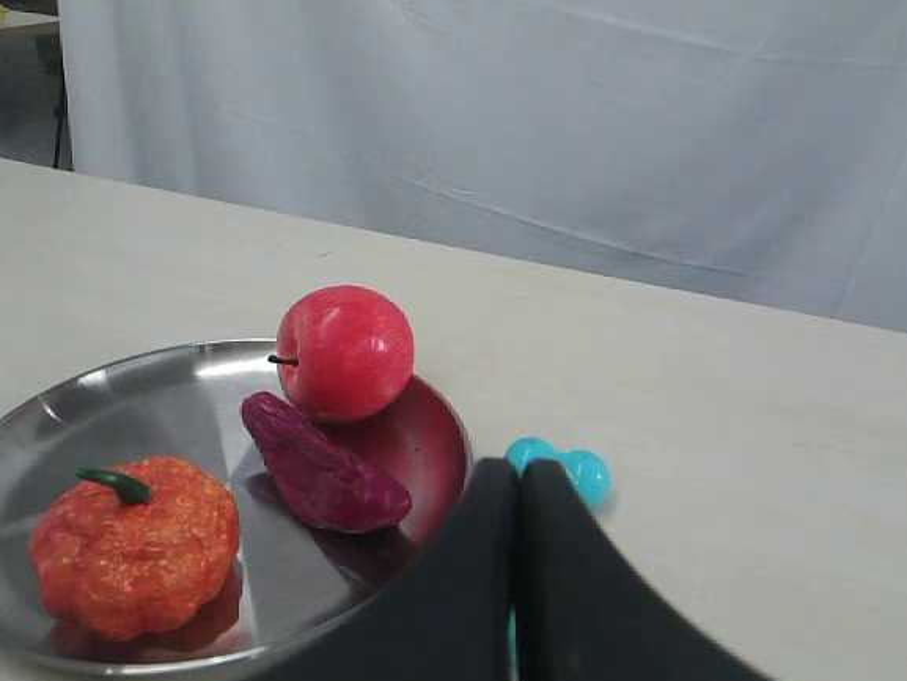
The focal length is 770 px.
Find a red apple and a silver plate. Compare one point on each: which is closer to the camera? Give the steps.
Red apple: at (343, 356), depth ~ 43.2 cm
Silver plate: at (299, 581), depth ~ 35.7 cm
Compare the depths: 35.7 < 43.2
Answer: silver plate
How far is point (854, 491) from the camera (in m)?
0.448
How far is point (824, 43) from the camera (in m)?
0.856
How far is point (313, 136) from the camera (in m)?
1.052
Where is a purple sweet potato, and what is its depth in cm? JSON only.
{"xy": [330, 486], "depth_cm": 38.0}
